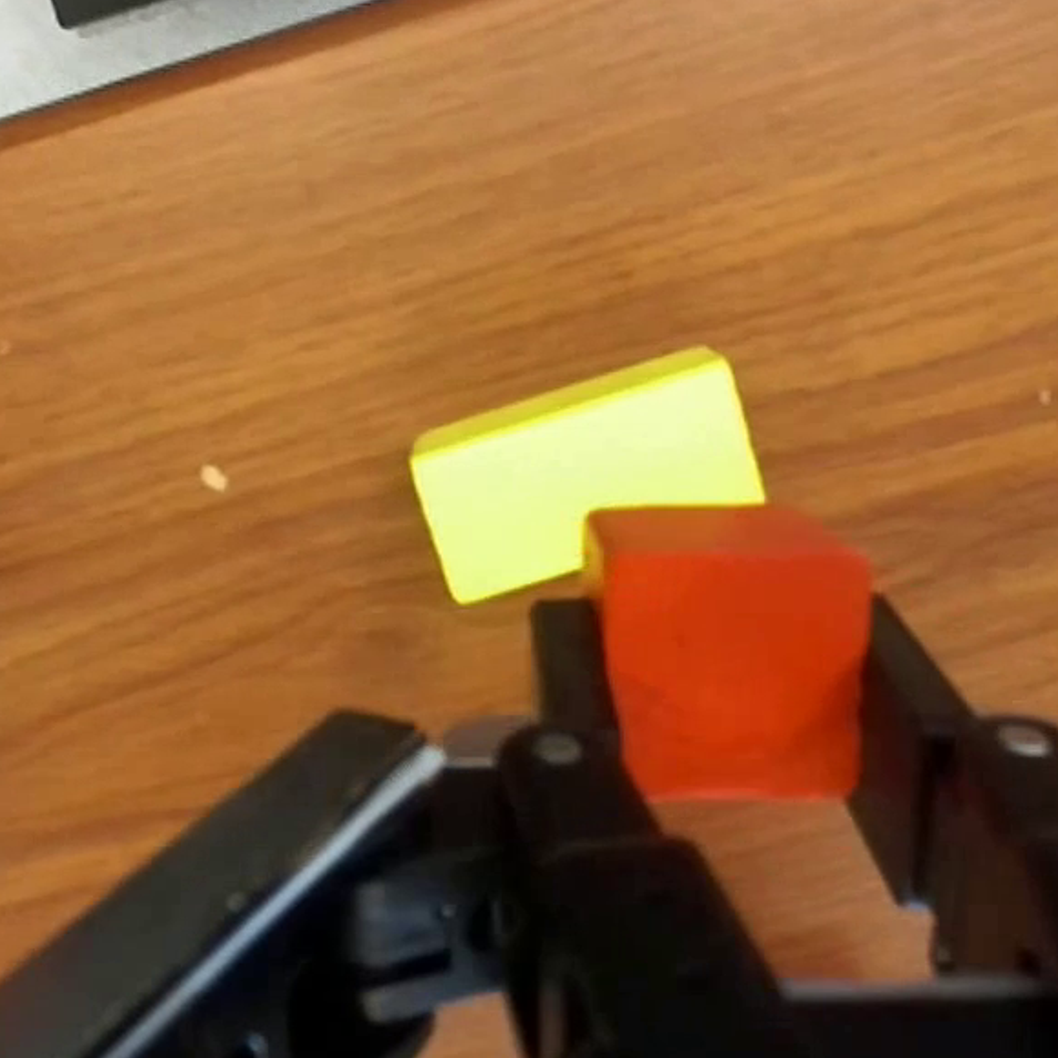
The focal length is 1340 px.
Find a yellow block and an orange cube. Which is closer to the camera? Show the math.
Yellow block: at (626, 442), depth ≈ 23.9 cm
Orange cube: at (732, 591), depth ≈ 15.6 cm
Comparison: 15.6 < 23.9
Closer to the camera: orange cube
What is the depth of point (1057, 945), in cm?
9.5
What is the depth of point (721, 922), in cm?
9.3
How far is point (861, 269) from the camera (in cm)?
25.9
